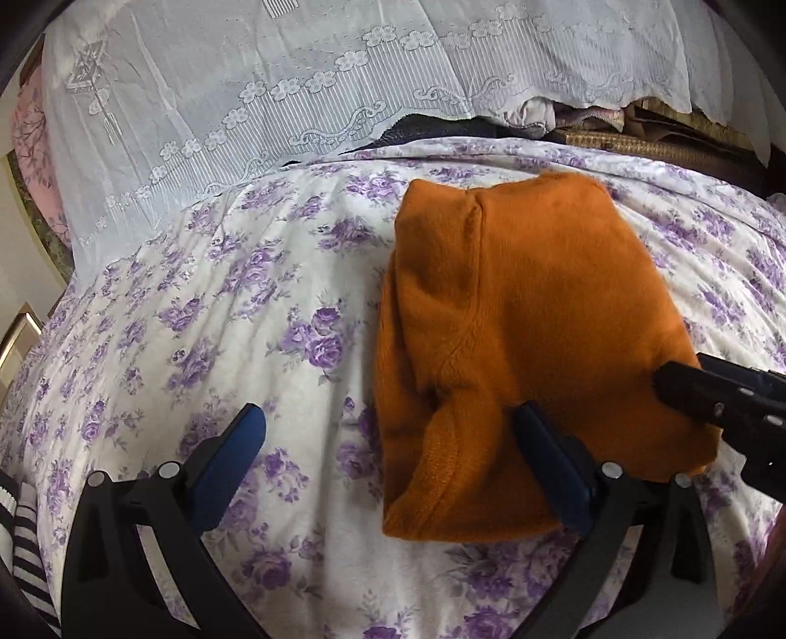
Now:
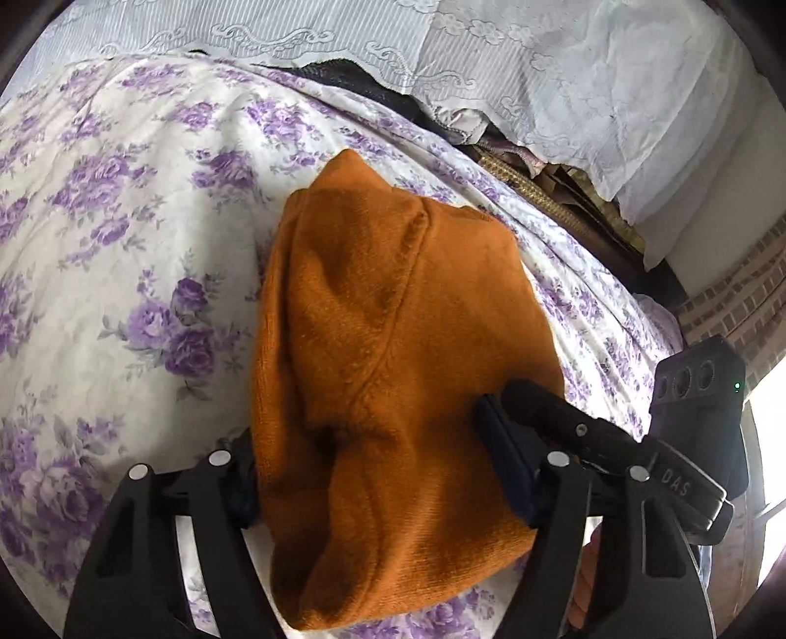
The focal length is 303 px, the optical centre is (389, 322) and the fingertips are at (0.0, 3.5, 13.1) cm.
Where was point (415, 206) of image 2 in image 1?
[468, 202]
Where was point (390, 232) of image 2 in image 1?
[452, 232]
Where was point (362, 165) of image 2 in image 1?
[431, 188]
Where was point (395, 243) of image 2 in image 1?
[458, 238]
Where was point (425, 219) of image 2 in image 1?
[478, 210]
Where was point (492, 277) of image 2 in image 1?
[570, 230]
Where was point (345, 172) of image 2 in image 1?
[419, 197]
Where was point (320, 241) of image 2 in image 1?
[409, 258]
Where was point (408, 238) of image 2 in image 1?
[468, 230]
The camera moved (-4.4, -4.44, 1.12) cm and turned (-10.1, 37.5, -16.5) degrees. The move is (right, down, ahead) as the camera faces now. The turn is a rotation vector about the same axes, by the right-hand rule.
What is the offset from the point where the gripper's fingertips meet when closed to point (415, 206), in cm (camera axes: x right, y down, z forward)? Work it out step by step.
In image 1: (468, 202)
Lens distortion: too large to triangulate
Depth ≈ 12.8 cm
Right of the camera ≈ 1.2 cm
Down from the camera ≈ -5.2 cm
Offset = (right, down, depth) - fingertips = (1.2, -5.2, 12.8) - (0.0, 3.5, 13.1) = (1.2, -8.7, -0.3) cm
Is that point where the fingertips would close? no
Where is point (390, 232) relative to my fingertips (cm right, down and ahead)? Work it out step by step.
In image 1: (452, 232)
Lens distortion: small
With the camera's turn undone = (452, 232) rotated by (10.1, -37.5, 16.5) degrees = (279, 155)
Shift in x = 279 - 390 = -111 px
Pixels from centre = 279 - 389 = -110 px
Depth = (focal length × move right - pixels from centre × move ahead) / shift = (303 × (-4.4) - (-110) × 1.12) / (-111) = (-1333.2 - (-123.2)) / (-111) = -1210 / (-111) = 10.9 cm
Right of the camera = (x - centre x) × depth / focal length = (390 - 389) × 10.9 / 303 = 0.0 cm
Down from the camera = (y - centre y) × depth / focal length = (232 - 322) × 10.9 / 303 = -3.2 cm
Offset = (right, down, depth) - fingertips = (0.0, -3.2, 10.9) - (0.0, 3.5, 13.1) = (0.0, -6.7, -2.2) cm
Is that point where the fingertips would close? no
